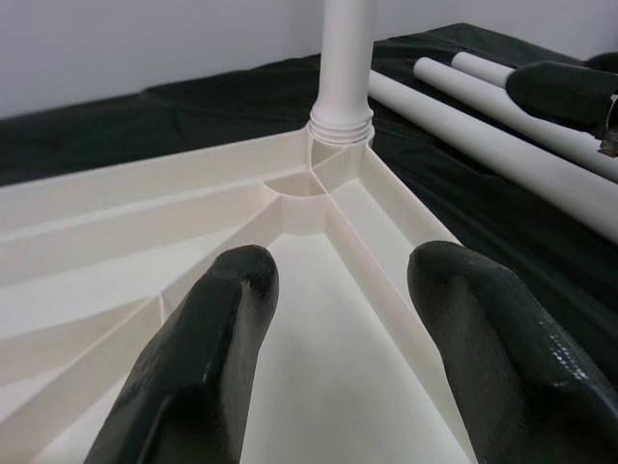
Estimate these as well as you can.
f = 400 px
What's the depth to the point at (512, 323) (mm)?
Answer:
Roughly 61 millimeters from the viewpoint.
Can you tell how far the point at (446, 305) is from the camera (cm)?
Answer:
That's 8.1 centimeters.
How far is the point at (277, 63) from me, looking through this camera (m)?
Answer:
That's 0.484 meters.
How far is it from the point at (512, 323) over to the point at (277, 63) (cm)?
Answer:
Roughly 48.4 centimeters in a straight line.
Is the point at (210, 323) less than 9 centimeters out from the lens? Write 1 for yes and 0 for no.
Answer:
1
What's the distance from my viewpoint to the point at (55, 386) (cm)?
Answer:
Roughly 15.5 centimeters from the viewpoint.
